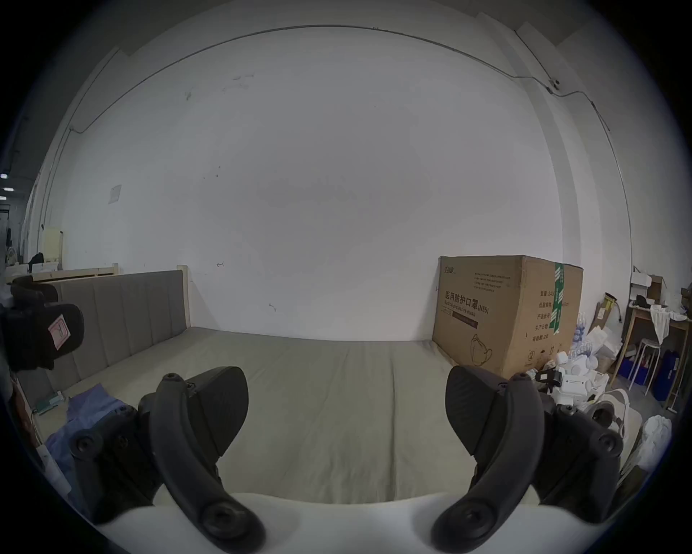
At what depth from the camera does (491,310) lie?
0.634 m

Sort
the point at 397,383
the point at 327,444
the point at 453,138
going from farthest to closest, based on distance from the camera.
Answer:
the point at 453,138, the point at 397,383, the point at 327,444

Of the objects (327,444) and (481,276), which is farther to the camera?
(481,276)

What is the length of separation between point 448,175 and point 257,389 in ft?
4.606

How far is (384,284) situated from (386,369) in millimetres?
458

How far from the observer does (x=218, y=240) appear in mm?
1019

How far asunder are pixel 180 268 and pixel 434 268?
59.33 inches

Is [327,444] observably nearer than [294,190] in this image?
Yes

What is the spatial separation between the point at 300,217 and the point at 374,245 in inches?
16.32

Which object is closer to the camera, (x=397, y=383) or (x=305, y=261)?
(x=397, y=383)

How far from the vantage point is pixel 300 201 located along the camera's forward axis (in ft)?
3.350

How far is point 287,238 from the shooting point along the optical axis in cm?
103.5

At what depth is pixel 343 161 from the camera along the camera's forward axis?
1008mm

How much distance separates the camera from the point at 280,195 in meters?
1.014

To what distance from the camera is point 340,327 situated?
1082mm

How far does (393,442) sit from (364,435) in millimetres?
74

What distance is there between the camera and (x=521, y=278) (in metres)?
0.493

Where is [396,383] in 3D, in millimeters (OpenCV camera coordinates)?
(182, 381, 661)

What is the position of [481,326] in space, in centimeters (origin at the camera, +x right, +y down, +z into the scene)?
(54.1, 19.5, 68.4)

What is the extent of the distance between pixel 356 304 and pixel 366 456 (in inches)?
30.78

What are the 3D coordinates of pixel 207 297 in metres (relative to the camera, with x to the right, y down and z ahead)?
(-0.824, 0.117, 1.039)

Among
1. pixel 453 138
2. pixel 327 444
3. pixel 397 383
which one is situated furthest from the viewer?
pixel 453 138

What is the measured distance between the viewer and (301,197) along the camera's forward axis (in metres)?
1.020
